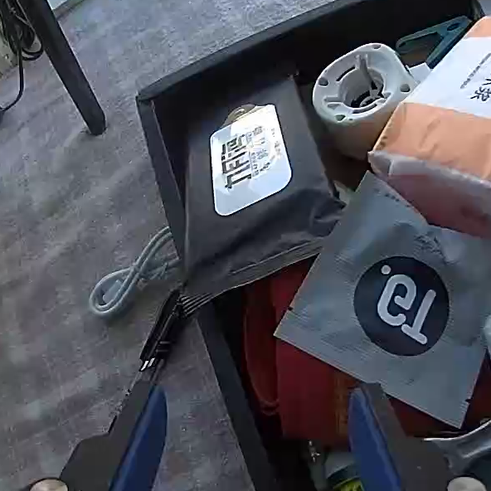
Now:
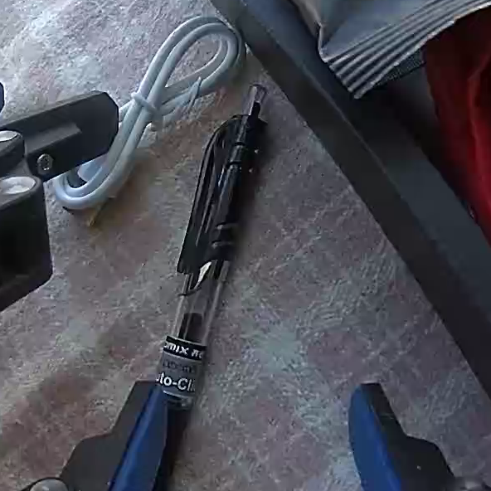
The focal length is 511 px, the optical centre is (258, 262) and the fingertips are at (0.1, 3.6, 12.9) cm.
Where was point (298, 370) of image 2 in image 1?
[187, 418]
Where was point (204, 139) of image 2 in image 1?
[167, 293]
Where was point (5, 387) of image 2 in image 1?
[47, 396]
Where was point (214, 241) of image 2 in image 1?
[156, 349]
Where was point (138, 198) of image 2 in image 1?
[132, 316]
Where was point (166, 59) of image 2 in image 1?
[152, 247]
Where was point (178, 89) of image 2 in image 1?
[157, 264]
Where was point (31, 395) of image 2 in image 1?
[60, 403]
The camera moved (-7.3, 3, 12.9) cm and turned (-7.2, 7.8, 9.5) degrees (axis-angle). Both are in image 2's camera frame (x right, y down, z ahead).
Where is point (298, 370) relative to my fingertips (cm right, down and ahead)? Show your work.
Same point in image 1: (187, 418)
Lens distortion: small
Corrected for the turn = (187, 418) rotated by (7.2, -7.8, -9.5) degrees = (140, 368)
Parallax in x = 140 - 298 = -158 px
Pixels from centre = 140 - 258 = -118 px
Depth = (focal length * move right - pixels from centre * move ahead) / parallax = (511 * (-7.3) - (-118) * 12.9) / (-158) = (-3730.3 - (-1522.2)) / (-158) = -2208.1 / (-158) = 14.0 cm
Right of the camera = (x - centre x) * depth / focal length = (298 - 258) * 14.0 / 511 = 1.1 cm
Down from the camera = (y - centre y) * depth / focal length = (370 - 262) * 14.0 / 511 = 3.0 cm
From the fingertips = (right, down, depth) - fingertips = (1.1, 3.0, 14.0) - (0.1, 3.6, 12.9) = (1.0, -0.6, 1.1) cm
Between the fingers? maybe
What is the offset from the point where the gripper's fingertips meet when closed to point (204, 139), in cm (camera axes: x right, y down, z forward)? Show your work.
Same point in image 1: (167, 293)
Lens distortion: small
Corrected for the turn = (167, 293) rotated by (7.2, -7.8, -9.5) degrees = (95, 250)
Parallax in y = 250 - 139 = 111 px
Pixels from centre = 250 - 262 = -12 px
Depth = (focal length * move down - pixels from centre * move ahead) / parallax = (511 * 3 - (-12) * 12.9) / 111 = (1533 - (-154.8)) / 111 = 1687.8 / 111 = 15.2 cm
Right of the camera = (x - centre x) * depth / focal length = (204 - 258) * 15.2 / 511 = -1.6 cm
Down from the camera = (y - centre y) * depth / focal length = (139 - 262) * 15.2 / 511 = -3.7 cm
From the fingertips = (right, down, depth) - fingertips = (-1.6, -3.7, 15.2) - (0.1, 3.6, 12.9) = (-1.7, -7.3, 2.3) cm
Between the fingers? no
